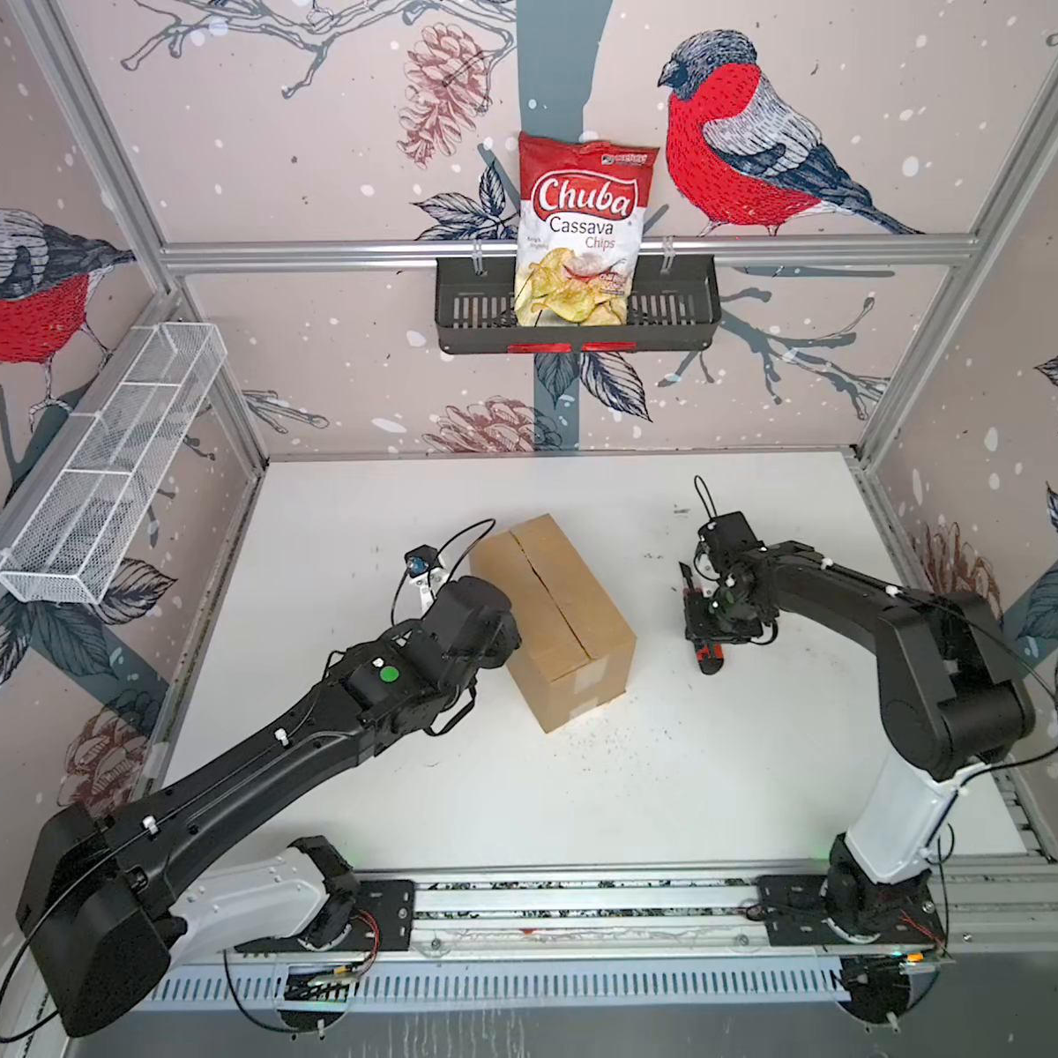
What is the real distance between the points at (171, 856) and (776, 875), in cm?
67.0
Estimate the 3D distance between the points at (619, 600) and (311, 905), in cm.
57.9
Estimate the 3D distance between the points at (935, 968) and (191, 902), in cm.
75.8
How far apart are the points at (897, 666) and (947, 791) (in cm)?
12.8
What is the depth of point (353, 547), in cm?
110.5
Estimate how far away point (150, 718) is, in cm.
93.7
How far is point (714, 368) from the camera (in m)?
1.146
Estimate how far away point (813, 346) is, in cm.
110.8
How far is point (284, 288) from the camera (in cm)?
102.8
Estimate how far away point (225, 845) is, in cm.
44.8
